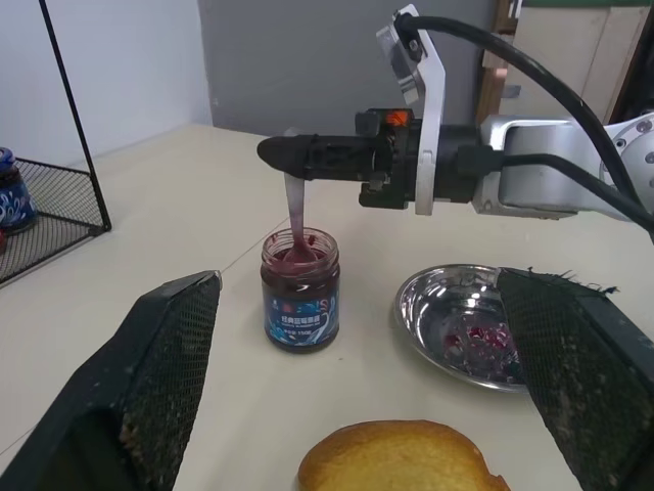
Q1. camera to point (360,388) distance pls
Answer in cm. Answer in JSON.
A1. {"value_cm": 26.9}

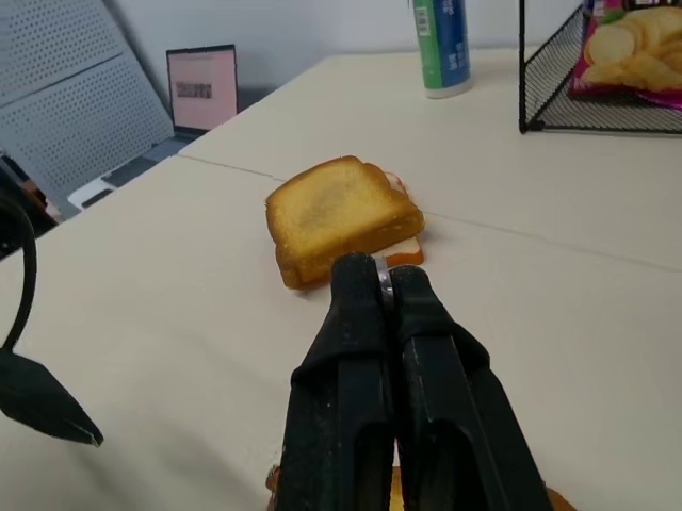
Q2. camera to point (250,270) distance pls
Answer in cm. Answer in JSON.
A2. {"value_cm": 36.5}

